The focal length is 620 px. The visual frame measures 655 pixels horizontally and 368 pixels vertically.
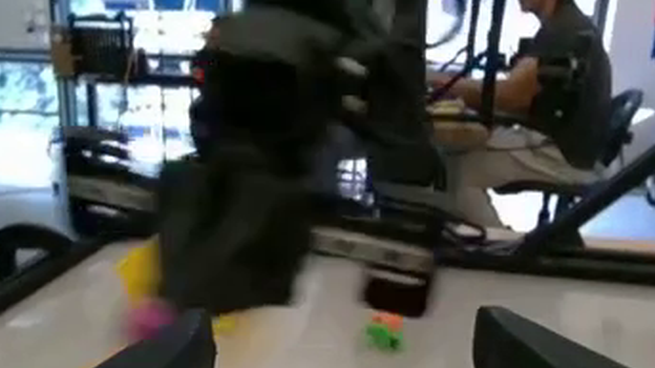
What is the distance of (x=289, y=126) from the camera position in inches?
10.87

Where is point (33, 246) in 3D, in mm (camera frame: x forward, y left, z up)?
(680, 336, -72)

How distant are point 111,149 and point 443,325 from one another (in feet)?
1.350

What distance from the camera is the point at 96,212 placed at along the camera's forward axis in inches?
12.38

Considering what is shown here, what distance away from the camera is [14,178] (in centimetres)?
387.1

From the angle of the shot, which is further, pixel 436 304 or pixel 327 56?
pixel 436 304

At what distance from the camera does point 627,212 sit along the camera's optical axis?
3.655 m

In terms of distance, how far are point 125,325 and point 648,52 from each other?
3.960 meters

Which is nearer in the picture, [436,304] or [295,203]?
[295,203]

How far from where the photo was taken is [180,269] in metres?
0.229

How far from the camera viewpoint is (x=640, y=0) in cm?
380.2

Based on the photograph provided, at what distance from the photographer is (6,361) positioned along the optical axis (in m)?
0.488

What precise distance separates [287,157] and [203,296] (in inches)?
3.10

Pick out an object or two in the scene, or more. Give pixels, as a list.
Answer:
- person [568, 54]

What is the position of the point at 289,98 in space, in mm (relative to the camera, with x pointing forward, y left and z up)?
(271, 17, 37)

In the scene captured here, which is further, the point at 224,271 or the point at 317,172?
the point at 317,172

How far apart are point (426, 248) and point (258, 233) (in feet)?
0.246

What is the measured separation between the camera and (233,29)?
279 millimetres
